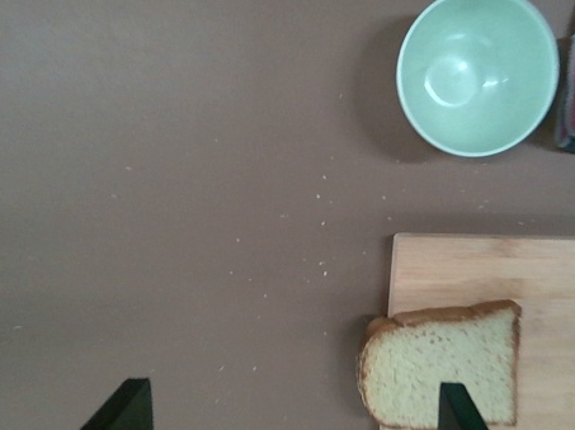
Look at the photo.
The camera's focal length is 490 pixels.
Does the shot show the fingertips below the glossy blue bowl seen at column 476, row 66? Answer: yes
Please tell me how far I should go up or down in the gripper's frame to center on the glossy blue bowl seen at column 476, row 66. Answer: up 15.1cm
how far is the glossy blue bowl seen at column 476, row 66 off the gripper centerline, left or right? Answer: right 12.9cm
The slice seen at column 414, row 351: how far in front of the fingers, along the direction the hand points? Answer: approximately 24.6cm
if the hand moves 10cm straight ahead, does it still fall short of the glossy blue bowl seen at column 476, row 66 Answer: yes
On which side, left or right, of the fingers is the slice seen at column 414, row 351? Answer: right
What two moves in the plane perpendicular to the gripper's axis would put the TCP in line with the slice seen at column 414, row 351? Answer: right 8.3cm, then down 8.6cm
